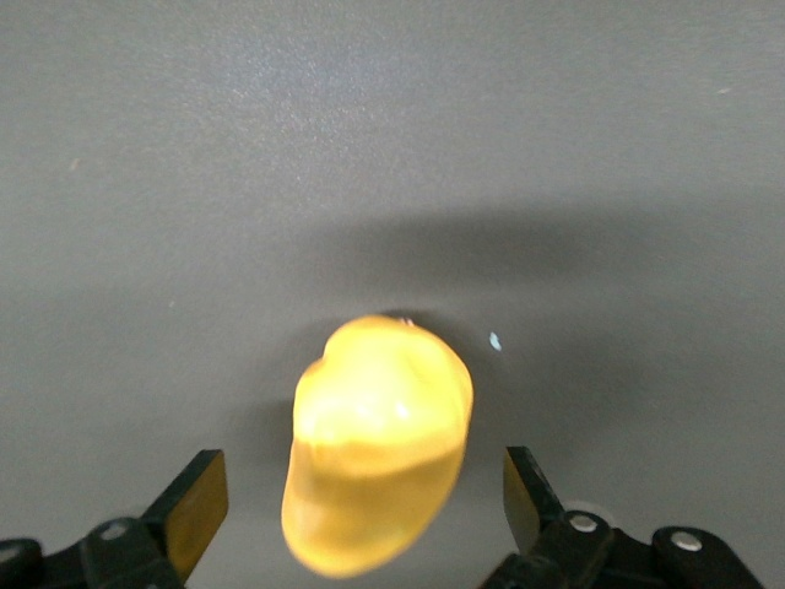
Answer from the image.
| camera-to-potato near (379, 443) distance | 14.6 centimeters |
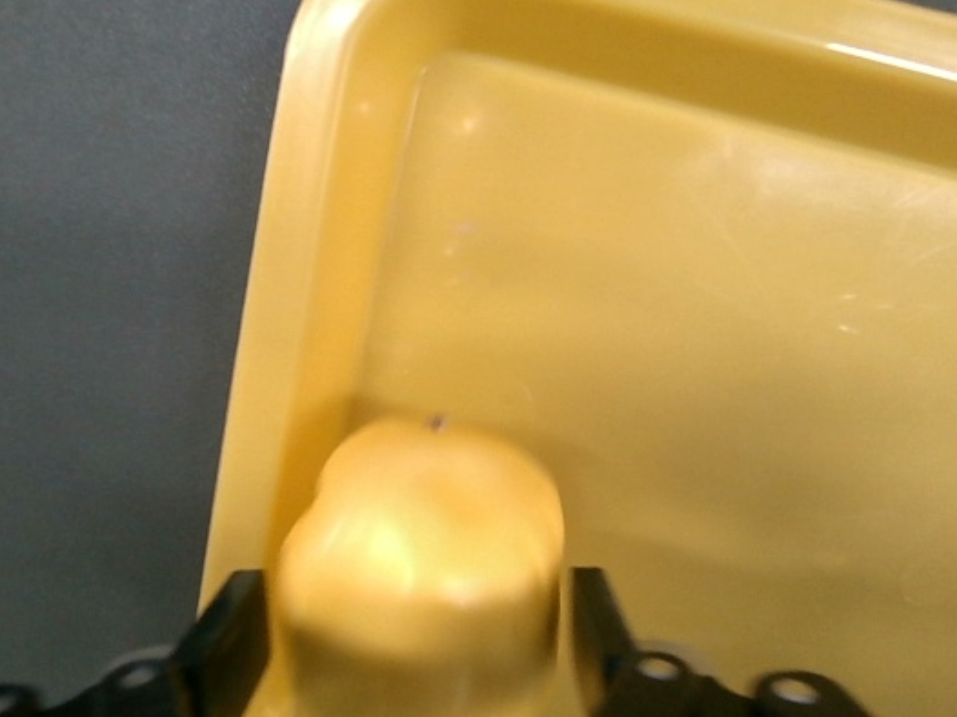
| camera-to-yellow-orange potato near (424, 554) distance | 14.1 centimeters |
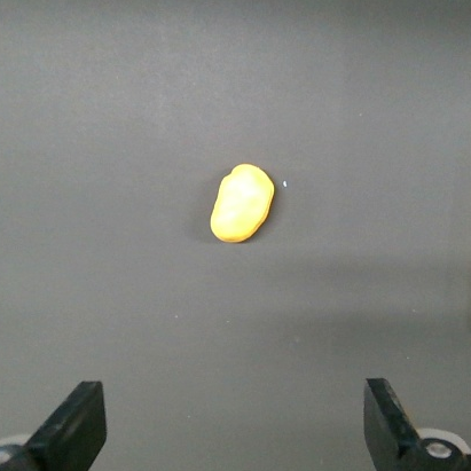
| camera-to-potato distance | 50.0 centimeters |
